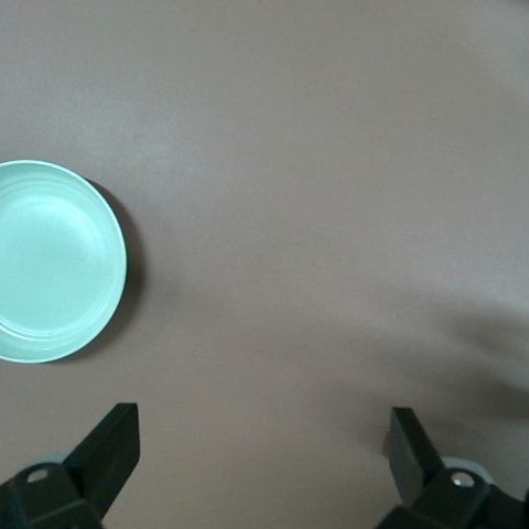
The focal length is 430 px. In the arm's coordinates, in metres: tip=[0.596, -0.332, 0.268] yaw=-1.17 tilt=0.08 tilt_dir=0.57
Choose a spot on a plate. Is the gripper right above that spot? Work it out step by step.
Plate: pixel (29, 261)
Going straight down, the gripper lands at: (286, 328)
Error right in the image ≈ -0.261 m
Error up in the image ≈ 0.071 m
Image right, in the arm's axes = (cos(yaw), sin(yaw)) = (cos(-1.17), sin(-1.17)) = (0.390, -0.921)
Image up, in the arm's axes = (-sin(yaw), cos(yaw)) = (0.921, 0.390)
Move = error right × image right + error up × image up = -0.261 × (0.390, -0.921) + 0.071 × (0.921, 0.390) = (-0.036, 0.268) m
New position = tip + move = (0.596, -0.332) + (-0.036, 0.268) = (0.560, -0.064) m
Distance to move = √((-0.036)² + 0.268²) = 0.270 m
Lined up (within 0.02 m)? 0.270 ≥ 0.02, so no
